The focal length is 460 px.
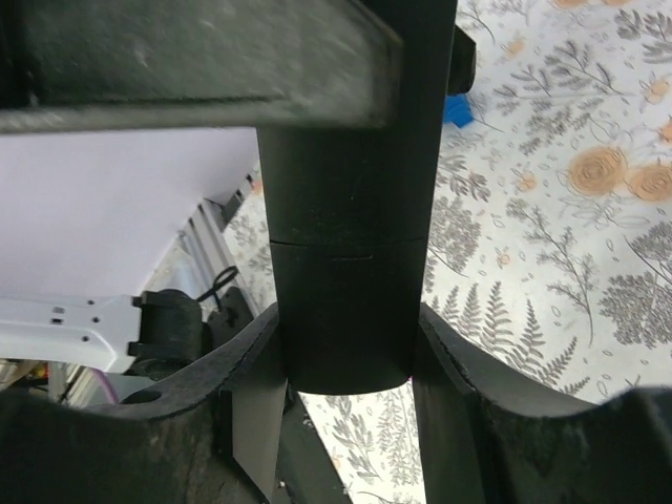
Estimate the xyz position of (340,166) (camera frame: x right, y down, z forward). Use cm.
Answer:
(0.1, -1.8, 9.6)

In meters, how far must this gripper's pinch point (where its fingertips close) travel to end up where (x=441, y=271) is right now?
0.264

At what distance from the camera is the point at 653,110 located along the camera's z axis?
31.5 cm

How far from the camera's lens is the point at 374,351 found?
122 mm

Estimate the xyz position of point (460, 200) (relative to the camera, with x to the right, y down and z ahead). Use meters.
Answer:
(0.113, -0.047, 0.407)

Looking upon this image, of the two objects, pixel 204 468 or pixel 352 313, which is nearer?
pixel 204 468

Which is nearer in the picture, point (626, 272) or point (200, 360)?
point (200, 360)

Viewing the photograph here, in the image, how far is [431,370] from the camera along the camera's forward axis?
0.108 meters

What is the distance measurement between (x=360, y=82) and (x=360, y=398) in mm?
387

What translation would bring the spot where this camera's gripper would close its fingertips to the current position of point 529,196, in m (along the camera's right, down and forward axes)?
(0.152, -0.064, 0.212)

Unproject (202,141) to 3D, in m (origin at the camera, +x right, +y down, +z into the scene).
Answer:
(-0.201, -0.167, 0.694)

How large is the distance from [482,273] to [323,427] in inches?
8.35

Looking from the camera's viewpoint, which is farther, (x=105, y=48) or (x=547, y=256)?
(x=547, y=256)

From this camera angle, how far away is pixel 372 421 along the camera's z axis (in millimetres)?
401

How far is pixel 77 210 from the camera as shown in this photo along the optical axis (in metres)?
0.674

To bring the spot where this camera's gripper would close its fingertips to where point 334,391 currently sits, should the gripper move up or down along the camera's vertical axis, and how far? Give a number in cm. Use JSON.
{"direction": "down", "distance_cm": 2.0}

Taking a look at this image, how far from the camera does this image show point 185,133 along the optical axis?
26.58 inches

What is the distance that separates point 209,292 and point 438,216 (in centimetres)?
34.8

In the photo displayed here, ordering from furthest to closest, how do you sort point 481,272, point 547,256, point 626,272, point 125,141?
point 125,141 > point 481,272 > point 547,256 > point 626,272

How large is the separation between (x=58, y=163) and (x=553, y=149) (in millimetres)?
612

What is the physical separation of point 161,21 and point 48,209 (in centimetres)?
69.7

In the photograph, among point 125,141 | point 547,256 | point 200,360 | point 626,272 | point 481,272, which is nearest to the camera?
point 200,360

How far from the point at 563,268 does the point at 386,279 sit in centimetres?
26.5

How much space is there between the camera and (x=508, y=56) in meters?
0.417

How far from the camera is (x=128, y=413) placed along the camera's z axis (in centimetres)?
6.3

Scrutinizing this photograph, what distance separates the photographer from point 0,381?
47.19 inches

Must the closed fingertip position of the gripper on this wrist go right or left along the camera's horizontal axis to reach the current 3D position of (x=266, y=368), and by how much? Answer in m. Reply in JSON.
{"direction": "left", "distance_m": 0.021}
